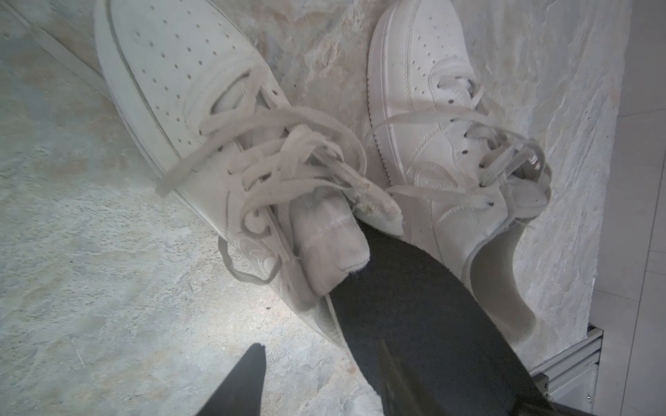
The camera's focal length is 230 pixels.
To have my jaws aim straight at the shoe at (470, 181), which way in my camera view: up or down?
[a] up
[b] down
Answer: a
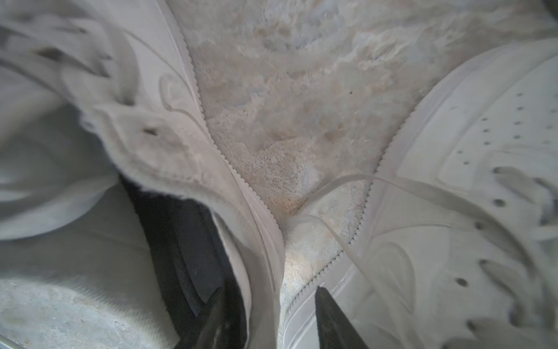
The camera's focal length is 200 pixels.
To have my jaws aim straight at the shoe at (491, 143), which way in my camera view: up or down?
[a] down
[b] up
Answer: b
